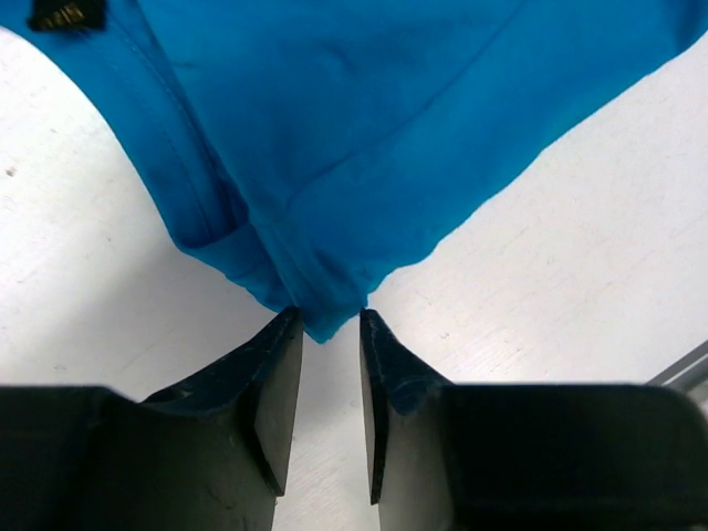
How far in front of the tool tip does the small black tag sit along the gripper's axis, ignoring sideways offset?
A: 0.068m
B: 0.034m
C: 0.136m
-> B
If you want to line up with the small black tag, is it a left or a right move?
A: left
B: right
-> A
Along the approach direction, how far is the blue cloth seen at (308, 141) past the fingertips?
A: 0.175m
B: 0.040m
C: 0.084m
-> B
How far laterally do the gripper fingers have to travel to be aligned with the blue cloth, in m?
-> Left by 0.007m
